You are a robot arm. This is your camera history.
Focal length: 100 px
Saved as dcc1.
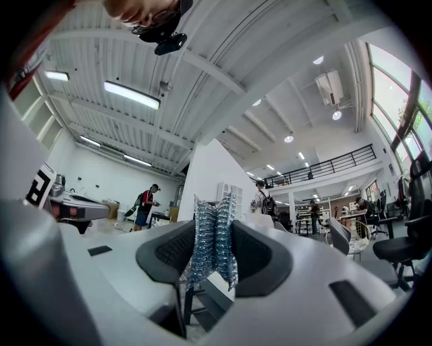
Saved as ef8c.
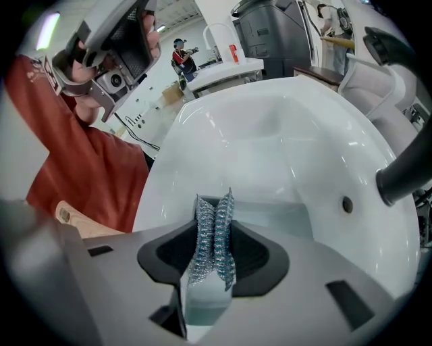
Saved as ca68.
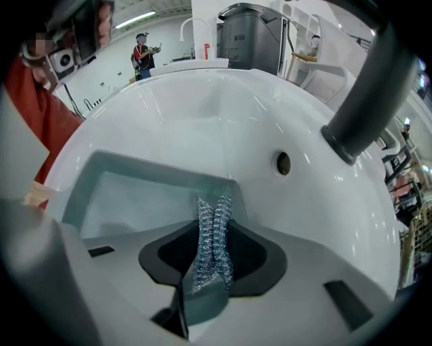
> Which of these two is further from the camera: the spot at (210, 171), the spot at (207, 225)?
the spot at (210, 171)
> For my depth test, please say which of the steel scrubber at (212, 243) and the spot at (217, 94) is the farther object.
the spot at (217, 94)
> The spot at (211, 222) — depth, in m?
about 0.09 meters
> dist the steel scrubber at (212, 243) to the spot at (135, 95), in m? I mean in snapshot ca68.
about 0.31 meters
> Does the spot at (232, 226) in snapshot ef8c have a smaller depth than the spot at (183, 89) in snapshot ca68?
yes
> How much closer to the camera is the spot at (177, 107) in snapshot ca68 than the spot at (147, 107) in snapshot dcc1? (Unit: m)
1.62 meters
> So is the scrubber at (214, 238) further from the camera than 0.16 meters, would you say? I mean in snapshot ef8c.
no
